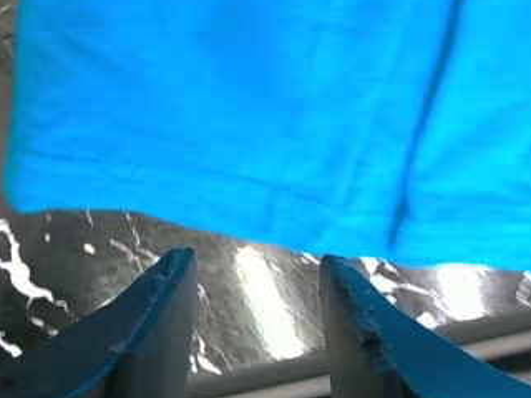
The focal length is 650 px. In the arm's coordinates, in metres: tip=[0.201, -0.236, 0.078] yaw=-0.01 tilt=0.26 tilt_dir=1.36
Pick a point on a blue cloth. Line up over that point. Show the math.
Blue cloth: pixel (472, 20)
Where the gripper would land: (250, 132)
Error right in the image ≈ 0.063 m
Error up in the image ≈ 0.036 m
Image right, in the arm's axes = (cos(yaw), sin(yaw)) = (cos(-0.01), sin(-0.01)) = (1.000, -0.010)
Image up, in the arm's axes = (-sin(yaw), cos(yaw)) = (0.010, 1.000)
Move = error right · image right + error up · image up = 0.063 · (1.000, -0.010) + 0.036 · (0.010, 1.000) = (0.063, 0.035) m
Target = tip + move = (0.201, -0.236) + (0.063, 0.035) = (0.264, -0.201) m
Length of the move = √(0.063² + 0.035²) = 0.072 m
Lined up to begin with (within 0.02 m)? 0.072 ≥ 0.02, so no
